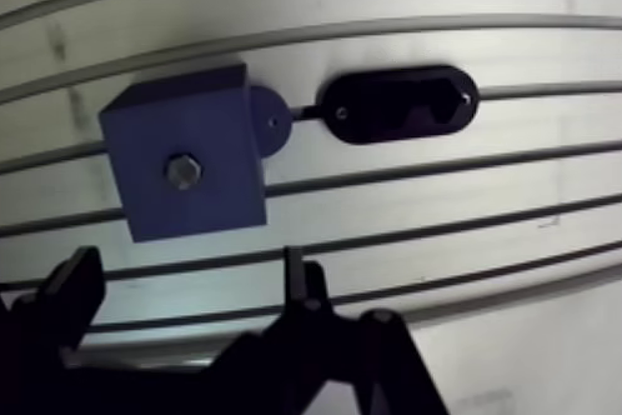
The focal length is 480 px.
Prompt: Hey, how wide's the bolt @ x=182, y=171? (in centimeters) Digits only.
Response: 1.8

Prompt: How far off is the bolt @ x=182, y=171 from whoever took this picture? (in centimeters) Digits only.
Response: 23.6

